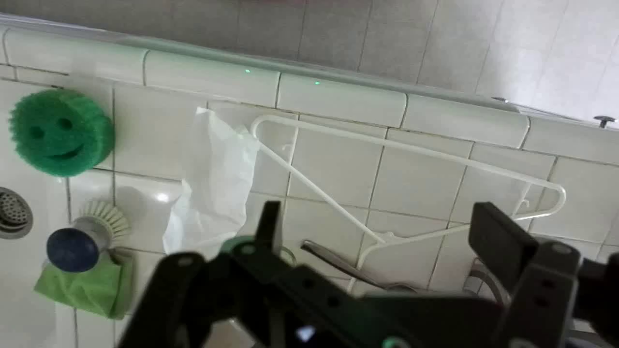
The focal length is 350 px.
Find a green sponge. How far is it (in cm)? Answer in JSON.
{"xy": [61, 126], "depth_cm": 39.6}
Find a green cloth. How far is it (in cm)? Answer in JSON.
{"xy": [93, 290], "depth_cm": 47.7}
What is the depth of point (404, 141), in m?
0.44
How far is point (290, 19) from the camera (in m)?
1.23
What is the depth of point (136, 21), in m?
1.23
